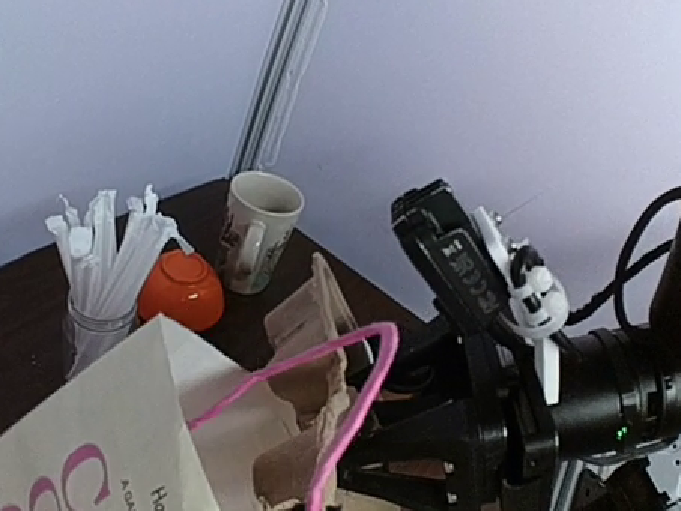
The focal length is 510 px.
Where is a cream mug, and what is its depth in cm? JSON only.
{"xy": [269, 194], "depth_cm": 62.9}
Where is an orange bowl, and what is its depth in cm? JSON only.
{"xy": [182, 290], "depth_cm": 56.3}
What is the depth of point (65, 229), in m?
0.334
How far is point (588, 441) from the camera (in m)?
0.183
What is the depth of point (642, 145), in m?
0.529
